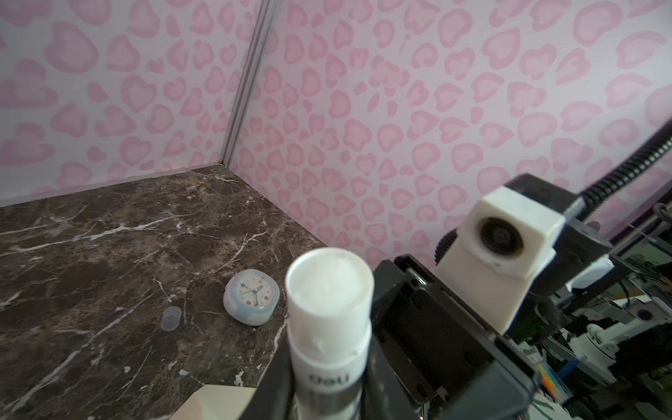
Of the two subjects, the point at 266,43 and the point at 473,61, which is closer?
the point at 473,61

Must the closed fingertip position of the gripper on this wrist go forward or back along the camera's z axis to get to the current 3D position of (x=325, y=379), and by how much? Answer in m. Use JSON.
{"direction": "back", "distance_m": 0.029}

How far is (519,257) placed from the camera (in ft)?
0.371

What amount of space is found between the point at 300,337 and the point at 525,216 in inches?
4.32

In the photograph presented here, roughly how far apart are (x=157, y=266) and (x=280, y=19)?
677 mm

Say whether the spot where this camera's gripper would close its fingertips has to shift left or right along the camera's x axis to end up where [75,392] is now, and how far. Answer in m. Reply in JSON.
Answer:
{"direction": "left", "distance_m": 0.297}

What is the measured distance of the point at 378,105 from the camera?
2.129 feet

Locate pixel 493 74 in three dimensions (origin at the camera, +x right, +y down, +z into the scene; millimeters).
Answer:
(387, -292, 546)

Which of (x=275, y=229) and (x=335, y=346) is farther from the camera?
(x=275, y=229)

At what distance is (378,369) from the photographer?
0.234ft

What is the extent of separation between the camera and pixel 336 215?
0.782 metres

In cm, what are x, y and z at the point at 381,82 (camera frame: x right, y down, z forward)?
(14.6, -31.7, 63.1)

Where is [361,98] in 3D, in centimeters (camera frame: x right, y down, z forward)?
(9.5, -28.9, 65.9)

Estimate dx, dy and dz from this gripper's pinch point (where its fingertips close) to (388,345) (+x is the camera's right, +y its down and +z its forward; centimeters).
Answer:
(4.7, 4.6, 8.4)

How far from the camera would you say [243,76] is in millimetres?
725

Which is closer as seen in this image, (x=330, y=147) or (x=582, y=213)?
(x=582, y=213)

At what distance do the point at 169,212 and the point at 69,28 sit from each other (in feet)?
1.084

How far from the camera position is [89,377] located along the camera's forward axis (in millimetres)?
292

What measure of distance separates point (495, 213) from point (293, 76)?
0.724 m

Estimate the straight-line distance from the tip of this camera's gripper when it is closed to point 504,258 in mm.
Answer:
98

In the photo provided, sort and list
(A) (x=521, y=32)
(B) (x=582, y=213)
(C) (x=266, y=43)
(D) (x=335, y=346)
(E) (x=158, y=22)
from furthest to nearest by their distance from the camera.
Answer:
(C) (x=266, y=43) → (A) (x=521, y=32) → (E) (x=158, y=22) → (B) (x=582, y=213) → (D) (x=335, y=346)

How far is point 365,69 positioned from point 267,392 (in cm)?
70.7

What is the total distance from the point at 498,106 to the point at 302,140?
523mm

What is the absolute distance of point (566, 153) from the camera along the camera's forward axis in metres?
0.534

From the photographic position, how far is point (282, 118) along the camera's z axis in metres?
0.754

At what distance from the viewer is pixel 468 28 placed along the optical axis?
0.539 meters

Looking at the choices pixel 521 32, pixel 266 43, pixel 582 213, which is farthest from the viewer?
pixel 266 43
